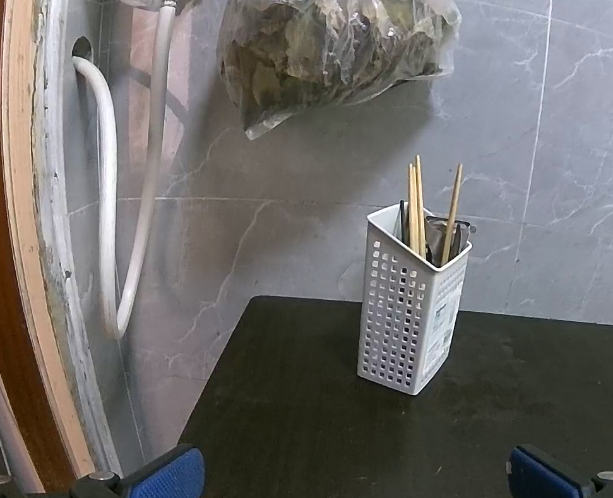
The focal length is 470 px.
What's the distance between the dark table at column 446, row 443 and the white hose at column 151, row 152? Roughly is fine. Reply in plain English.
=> About 49 centimeters.
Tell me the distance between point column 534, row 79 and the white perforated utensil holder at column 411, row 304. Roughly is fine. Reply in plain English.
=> It's about 38 centimeters.
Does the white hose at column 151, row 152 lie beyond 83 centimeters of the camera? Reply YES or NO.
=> NO.
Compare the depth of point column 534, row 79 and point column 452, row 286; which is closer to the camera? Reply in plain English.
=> Point column 452, row 286.
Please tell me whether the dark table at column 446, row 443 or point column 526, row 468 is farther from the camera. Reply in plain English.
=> The dark table at column 446, row 443 is more distant.
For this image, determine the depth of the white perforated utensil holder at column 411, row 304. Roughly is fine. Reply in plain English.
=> About 44 centimeters from the camera.
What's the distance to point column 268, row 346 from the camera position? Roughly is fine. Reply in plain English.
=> Somewhere near 56 centimeters.
